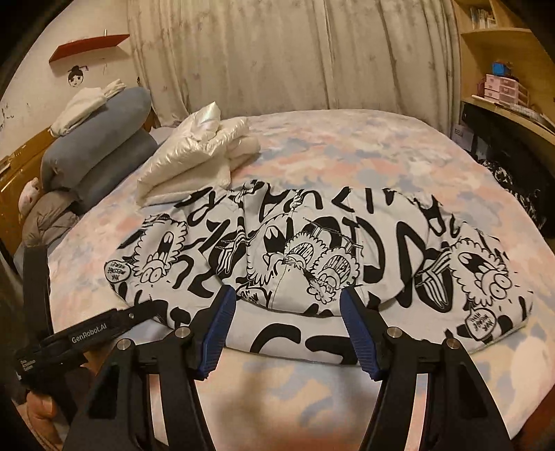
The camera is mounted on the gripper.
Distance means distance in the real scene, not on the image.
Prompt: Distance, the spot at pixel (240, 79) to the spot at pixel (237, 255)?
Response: 1488 mm

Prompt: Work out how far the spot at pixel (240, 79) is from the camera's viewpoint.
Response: 1217 mm

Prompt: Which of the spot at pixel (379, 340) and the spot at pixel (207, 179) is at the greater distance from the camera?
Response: The spot at pixel (207, 179)

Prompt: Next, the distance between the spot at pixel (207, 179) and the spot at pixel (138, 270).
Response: 292 mm

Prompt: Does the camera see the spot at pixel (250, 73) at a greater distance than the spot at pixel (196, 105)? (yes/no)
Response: No

